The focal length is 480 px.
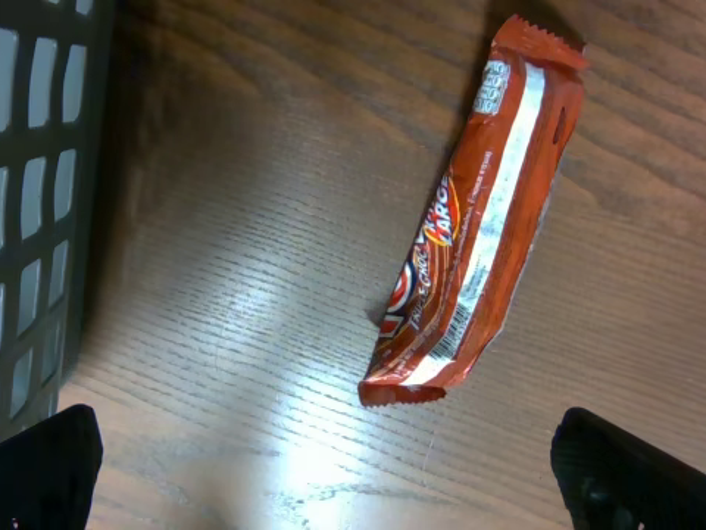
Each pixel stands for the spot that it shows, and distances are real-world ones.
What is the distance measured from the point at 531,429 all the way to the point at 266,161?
7.82 inches

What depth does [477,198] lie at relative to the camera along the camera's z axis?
0.19 m

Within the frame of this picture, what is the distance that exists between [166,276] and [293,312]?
0.220 ft

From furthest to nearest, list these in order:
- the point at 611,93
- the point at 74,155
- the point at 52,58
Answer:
the point at 611,93
the point at 74,155
the point at 52,58

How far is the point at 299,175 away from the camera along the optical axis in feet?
0.73

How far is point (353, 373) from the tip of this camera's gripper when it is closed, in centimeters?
16.1

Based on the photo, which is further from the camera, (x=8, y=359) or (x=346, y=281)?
(x=346, y=281)

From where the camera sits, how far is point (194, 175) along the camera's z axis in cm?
22.2

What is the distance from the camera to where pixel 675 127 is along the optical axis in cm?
21.6

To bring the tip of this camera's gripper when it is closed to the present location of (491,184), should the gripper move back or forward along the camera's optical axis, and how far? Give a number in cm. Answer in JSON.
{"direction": "forward", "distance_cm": 9.7}

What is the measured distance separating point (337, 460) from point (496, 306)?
0.438 ft

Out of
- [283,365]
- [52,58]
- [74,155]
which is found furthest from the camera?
[283,365]

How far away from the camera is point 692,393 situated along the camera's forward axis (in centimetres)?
25.7

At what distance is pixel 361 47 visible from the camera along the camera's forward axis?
206 millimetres

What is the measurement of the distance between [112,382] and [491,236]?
0.21 meters

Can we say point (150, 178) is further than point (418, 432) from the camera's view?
No

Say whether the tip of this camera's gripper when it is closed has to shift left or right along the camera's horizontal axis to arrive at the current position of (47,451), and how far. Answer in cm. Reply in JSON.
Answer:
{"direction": "left", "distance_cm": 4.5}

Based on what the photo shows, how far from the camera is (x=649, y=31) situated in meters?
0.20

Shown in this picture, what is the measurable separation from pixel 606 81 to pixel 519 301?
0.10 meters

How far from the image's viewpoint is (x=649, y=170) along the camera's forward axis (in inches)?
8.74

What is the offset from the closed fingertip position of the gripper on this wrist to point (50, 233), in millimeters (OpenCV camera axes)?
(-104, -45, 72)

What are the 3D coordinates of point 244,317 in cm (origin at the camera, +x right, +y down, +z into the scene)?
(-5.6, 2.7, 24.5)

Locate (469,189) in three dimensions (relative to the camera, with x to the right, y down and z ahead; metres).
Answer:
(0.046, -0.030, 0.195)

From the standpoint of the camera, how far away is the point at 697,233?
231mm

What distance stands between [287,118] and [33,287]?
124mm

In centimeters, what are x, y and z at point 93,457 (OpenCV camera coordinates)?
(-5.4, 4.0, 9.6)

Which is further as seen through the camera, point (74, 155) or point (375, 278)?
point (375, 278)
